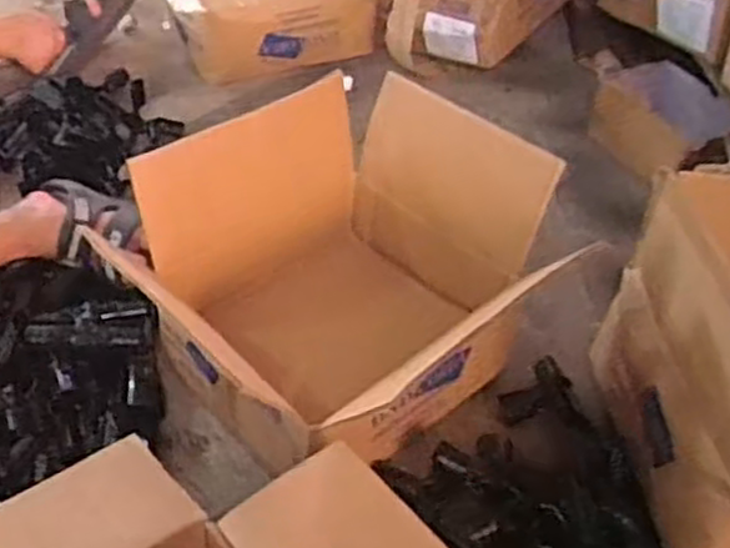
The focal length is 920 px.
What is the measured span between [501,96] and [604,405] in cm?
67.7

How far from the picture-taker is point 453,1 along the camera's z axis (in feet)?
5.346

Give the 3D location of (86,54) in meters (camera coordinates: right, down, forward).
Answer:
(-0.492, -0.387, 1.570)

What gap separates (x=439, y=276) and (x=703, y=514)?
39.8cm

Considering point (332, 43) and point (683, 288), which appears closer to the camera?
point (683, 288)

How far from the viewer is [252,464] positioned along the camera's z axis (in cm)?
99.1

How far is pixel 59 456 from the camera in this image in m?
0.929

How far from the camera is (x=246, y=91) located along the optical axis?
1597 mm

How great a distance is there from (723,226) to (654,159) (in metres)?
0.291

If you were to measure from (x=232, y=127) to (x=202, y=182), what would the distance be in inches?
2.74

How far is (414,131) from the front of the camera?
3.533ft

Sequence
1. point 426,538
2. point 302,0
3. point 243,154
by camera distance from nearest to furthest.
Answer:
point 426,538, point 243,154, point 302,0

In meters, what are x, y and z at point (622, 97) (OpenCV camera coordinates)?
(0.415, -0.290, 1.575)

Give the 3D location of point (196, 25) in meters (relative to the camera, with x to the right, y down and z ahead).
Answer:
(-0.293, -0.427, 1.555)

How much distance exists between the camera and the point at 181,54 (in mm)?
1601

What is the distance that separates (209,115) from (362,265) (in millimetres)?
508

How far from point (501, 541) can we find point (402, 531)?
0.224 m

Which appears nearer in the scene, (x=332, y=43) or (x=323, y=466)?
(x=323, y=466)

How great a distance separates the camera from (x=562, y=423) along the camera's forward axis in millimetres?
1045

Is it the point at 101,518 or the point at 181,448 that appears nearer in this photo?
the point at 101,518

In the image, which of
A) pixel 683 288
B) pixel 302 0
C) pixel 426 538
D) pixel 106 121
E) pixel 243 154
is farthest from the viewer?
pixel 302 0

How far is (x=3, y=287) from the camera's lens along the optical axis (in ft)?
3.473

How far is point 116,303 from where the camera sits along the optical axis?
1.054 metres
